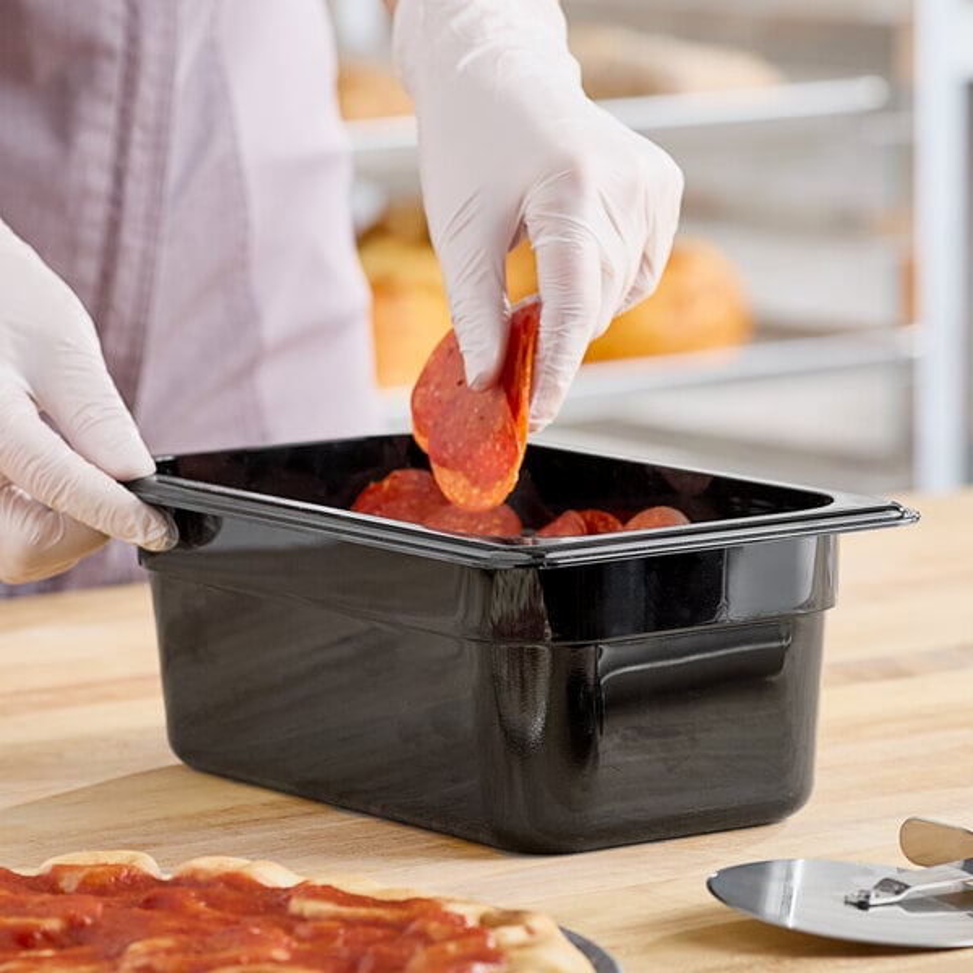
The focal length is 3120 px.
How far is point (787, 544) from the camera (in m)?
1.045
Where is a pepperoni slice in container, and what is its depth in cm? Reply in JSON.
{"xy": [477, 417], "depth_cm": 112.7}
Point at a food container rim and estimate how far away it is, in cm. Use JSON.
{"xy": [529, 548], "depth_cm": 100.4}
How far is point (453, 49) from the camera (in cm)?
127.4
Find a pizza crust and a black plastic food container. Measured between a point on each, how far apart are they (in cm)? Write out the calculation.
Pizza crust: at (510, 928), depth ≈ 93.5 cm
Black plastic food container: at (501, 644), depth ≈ 102.7 cm
Difference across the image ≈ 8.0 cm
Depth difference = 102.7 - 93.5 = 9.2 cm
Total distance = √(difference across the image² + depth difference²) = √(8.0² + 9.2²) = 12.2 cm
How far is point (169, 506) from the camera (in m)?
1.132
